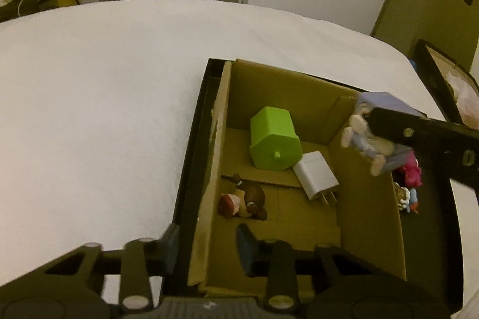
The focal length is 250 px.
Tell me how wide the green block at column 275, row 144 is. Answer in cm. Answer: Approximately 4.5 cm.
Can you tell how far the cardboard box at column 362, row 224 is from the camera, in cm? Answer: Approximately 18.7 cm.
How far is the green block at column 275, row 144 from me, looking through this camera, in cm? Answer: Approximately 22.3 cm.
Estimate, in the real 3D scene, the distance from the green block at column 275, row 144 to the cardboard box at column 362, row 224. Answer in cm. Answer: Approximately 11.0 cm.
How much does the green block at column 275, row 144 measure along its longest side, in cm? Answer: Approximately 6.5 cm.
